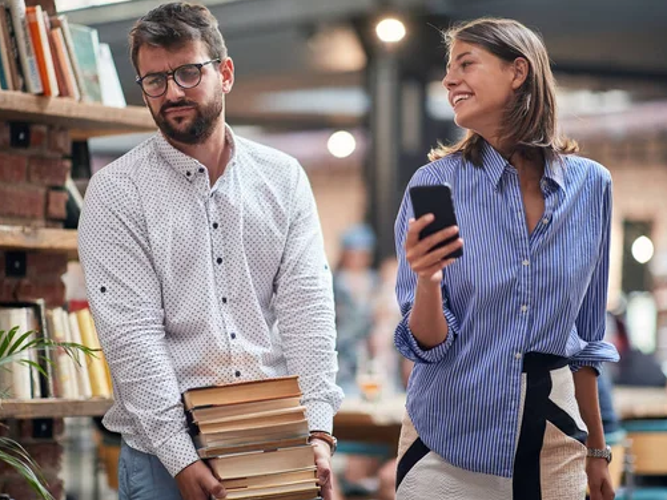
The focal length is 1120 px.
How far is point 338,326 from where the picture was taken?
25.7 feet

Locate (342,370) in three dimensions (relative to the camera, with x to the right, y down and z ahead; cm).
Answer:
(6, 73, 682)

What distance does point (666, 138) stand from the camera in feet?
45.5

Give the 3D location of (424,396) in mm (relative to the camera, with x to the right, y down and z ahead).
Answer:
(177, 288, 2207)

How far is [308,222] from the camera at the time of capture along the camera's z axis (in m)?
2.55

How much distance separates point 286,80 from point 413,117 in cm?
344

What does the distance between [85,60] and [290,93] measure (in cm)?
1093

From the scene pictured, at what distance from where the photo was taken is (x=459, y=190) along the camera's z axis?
2231mm

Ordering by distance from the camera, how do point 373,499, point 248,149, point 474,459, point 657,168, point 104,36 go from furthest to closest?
point 657,168, point 104,36, point 373,499, point 248,149, point 474,459

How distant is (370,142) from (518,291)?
7.80 metres

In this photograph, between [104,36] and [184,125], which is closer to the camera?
[184,125]

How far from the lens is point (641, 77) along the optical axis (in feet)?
38.2

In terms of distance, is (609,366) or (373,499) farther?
(609,366)

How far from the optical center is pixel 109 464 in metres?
5.21

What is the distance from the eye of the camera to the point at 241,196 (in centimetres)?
246

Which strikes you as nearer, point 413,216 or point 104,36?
point 413,216

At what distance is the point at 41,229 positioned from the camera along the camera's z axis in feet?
10.4

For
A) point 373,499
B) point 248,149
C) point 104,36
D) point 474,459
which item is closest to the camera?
point 474,459

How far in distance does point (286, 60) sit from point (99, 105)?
8.60 metres

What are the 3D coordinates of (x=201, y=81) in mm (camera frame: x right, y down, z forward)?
(-275, -352, 2345)

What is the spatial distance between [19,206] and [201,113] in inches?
47.1

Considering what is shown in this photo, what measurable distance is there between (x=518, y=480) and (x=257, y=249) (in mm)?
747

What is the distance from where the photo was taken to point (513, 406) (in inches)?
83.6
